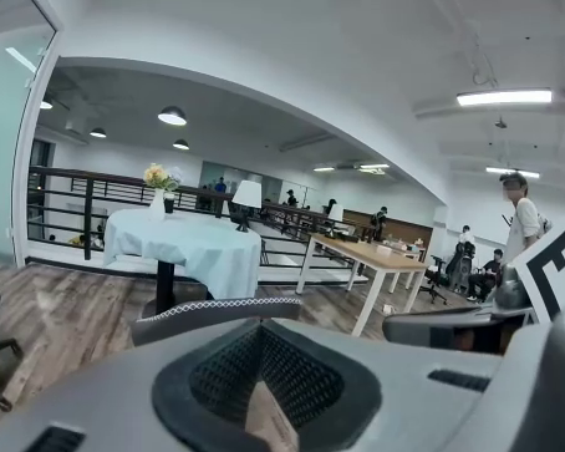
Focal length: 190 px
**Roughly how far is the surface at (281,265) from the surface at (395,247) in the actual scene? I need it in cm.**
The direct distance between the surface at (281,265) and the surface at (395,247) works out to 202.0 centimetres.

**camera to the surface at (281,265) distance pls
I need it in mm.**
The z-distance from the camera to the surface at (281,265) is 2501 millimetres.

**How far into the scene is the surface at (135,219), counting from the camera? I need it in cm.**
The depth of the surface at (135,219) is 87.9 centimetres.

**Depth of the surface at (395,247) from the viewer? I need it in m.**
From the viewpoint of this photo, the surface at (395,247) is 3.022 metres away.

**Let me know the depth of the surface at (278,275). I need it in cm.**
In camera coordinates, the surface at (278,275) has a depth of 242.1 centimetres.

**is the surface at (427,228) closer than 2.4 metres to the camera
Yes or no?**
No

